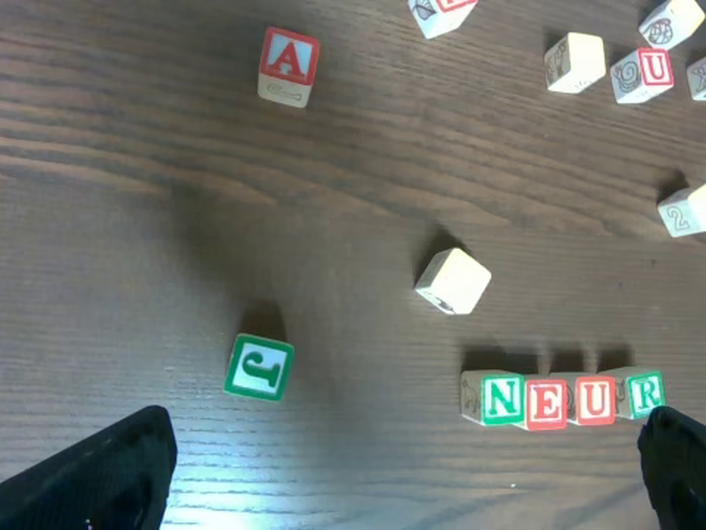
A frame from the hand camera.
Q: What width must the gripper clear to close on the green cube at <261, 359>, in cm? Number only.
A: 3.0
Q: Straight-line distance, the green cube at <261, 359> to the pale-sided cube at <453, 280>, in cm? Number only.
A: 11.8
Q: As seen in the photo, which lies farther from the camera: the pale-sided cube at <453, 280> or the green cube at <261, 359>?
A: pale-sided cube
